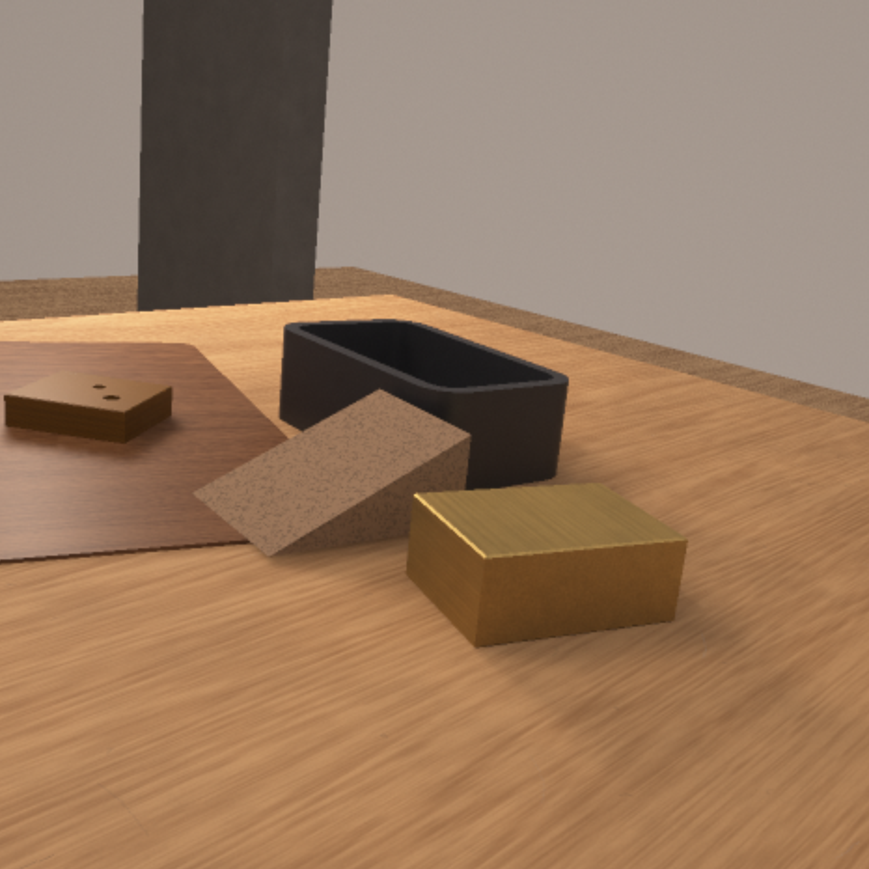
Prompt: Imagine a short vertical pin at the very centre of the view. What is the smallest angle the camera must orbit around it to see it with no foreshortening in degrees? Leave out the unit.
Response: 16

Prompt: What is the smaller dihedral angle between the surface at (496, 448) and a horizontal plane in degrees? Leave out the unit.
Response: 90

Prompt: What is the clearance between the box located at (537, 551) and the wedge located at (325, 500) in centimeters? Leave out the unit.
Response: 3.3

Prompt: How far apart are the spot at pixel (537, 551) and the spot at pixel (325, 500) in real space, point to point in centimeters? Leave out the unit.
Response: 11.5

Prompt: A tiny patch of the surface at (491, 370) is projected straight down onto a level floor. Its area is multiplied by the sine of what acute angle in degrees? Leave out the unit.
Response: 0

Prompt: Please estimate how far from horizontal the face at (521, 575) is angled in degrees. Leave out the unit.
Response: 90

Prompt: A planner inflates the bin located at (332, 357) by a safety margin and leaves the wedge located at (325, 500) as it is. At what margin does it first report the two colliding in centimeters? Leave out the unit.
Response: 0.5

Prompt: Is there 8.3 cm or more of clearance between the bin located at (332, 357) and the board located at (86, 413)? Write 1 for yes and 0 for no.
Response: 0

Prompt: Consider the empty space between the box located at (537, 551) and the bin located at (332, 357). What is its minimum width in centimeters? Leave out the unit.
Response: 8.2

